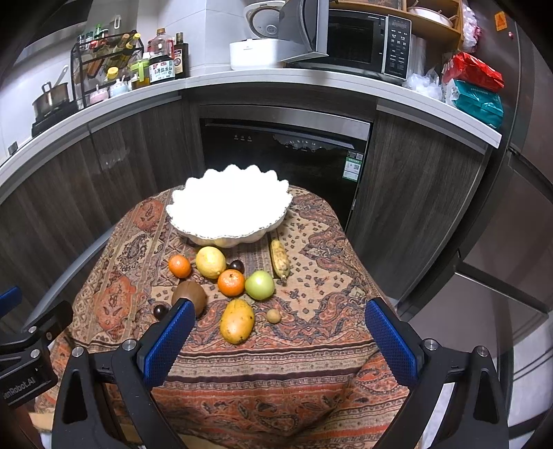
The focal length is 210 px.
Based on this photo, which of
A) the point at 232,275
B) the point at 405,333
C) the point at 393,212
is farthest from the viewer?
the point at 393,212

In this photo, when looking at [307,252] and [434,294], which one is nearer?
[307,252]

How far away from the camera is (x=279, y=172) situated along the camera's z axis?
67.7 cm

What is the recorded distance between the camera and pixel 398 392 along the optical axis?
0.617ft

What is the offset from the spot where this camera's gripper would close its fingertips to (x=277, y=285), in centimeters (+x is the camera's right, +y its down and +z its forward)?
(-0.4, 4.7, 24.5)

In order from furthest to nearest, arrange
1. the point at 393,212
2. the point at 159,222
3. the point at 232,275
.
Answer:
1. the point at 393,212
2. the point at 159,222
3. the point at 232,275

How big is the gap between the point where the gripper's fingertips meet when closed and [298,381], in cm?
20.4

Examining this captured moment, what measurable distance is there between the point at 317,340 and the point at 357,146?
1.555 feet

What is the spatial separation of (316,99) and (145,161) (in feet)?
1.868

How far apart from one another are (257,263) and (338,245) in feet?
0.583

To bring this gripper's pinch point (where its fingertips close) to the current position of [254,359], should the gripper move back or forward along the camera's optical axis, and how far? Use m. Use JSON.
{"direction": "forward", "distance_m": 0.141}

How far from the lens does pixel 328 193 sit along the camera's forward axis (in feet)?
2.109

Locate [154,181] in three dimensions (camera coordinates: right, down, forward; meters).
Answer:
(-0.448, -0.205, 0.655)

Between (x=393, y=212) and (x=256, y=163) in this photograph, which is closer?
(x=393, y=212)

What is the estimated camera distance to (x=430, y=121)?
0.355m

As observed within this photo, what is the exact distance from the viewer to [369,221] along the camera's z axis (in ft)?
2.071

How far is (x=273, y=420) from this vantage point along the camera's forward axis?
0.666ft

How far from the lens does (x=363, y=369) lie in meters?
0.236

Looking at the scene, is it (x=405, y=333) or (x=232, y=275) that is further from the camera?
(x=232, y=275)

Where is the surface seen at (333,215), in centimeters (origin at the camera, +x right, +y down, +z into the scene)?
(13.9, -5.9, 53.1)

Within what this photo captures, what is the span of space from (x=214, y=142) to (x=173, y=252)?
1.583 ft

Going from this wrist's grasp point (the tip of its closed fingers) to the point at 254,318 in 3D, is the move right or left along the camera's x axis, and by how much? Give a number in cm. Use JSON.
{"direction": "left", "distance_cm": 3.8}

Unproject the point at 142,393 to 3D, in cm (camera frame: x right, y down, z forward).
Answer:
(-4.2, 4.8, 4.2)

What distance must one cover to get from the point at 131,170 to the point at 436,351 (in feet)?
2.541

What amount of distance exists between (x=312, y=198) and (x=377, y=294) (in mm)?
310

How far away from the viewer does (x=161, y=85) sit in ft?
1.562

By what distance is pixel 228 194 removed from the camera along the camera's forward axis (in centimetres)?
55.4
